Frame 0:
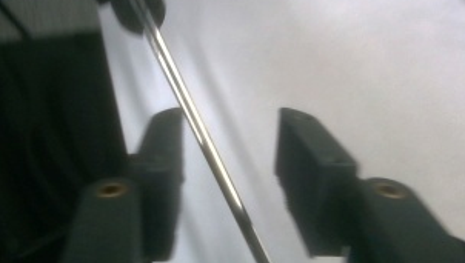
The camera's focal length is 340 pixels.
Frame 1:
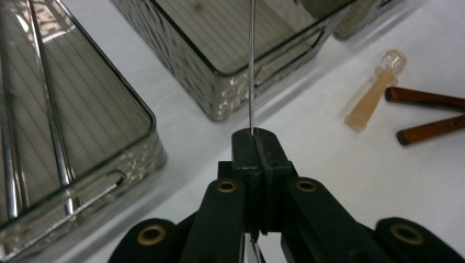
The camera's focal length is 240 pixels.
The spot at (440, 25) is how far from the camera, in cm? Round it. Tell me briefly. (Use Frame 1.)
Around 32 centimeters.
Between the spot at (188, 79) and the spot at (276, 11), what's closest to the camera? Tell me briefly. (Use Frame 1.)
Pretty sure it's the spot at (188, 79).
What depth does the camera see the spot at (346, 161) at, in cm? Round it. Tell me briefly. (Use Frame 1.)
Around 22 centimeters.
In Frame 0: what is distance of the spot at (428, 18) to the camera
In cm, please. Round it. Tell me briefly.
It's about 21 centimeters away.
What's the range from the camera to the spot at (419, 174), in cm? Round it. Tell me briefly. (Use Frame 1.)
The spot at (419, 174) sits about 23 centimeters away.
